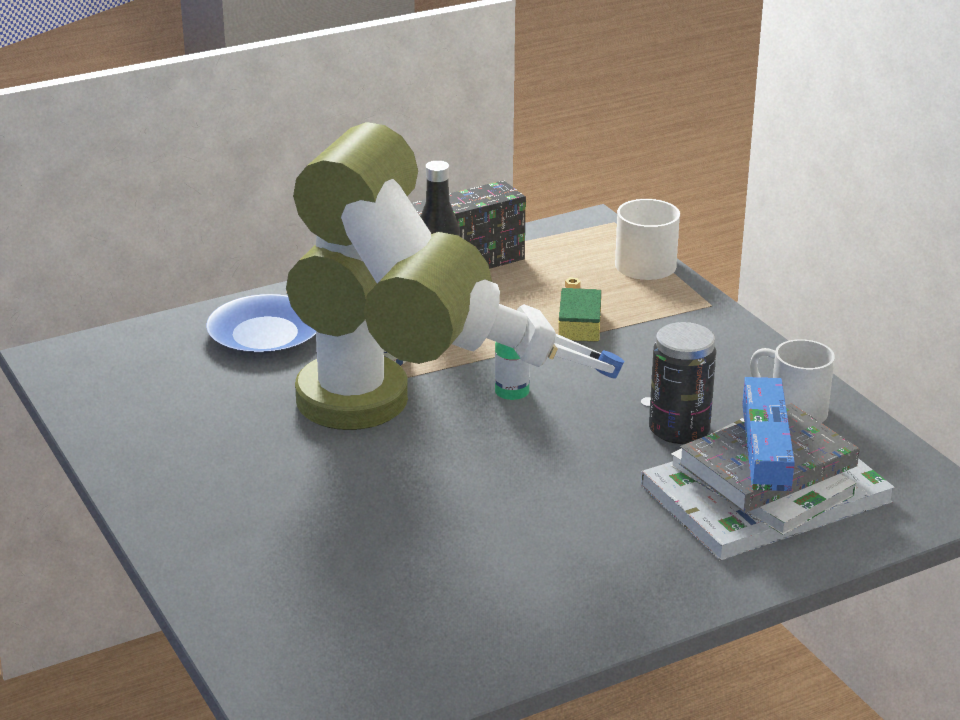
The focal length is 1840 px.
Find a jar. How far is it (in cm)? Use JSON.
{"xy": [682, 382], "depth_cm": 224.1}
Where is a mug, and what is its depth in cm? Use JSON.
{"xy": [647, 239], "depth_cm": 262.7}
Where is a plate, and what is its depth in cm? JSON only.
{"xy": [258, 324], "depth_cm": 253.9}
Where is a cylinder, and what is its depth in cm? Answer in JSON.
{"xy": [611, 361], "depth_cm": 217.9}
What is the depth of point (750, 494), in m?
2.090
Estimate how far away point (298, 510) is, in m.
2.169
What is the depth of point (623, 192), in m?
4.770
